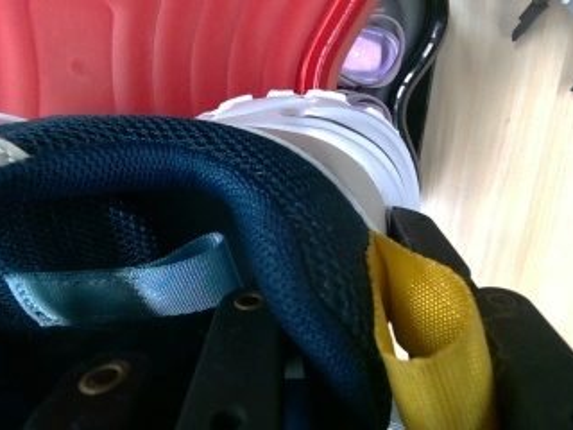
Q: Could you tell me how far apart the surface at (179, 65) and the surface at (401, 58) really are?
A. 230 mm
B. 141 mm
A: A
Q: Could you tell me how far apart the surface at (172, 99) and the surface at (190, 103) really are? Answer in mm.
A: 9 mm.
Q: Could you tell me how far apart the surface at (366, 298) and the surface at (350, 409) really are? Answer in mm.
A: 20 mm.
Q: What distance separates the surface at (190, 103) from the camera?
A. 210 mm
B. 95 mm
C. 141 mm
D. 314 mm
A: A
